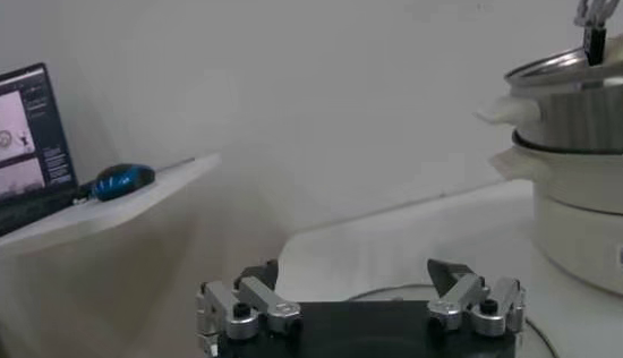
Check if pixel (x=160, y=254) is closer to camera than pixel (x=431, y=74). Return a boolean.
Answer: False
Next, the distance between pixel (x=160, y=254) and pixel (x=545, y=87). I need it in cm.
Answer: About 79 centimeters.
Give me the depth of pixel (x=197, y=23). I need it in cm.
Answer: About 71 centimeters.
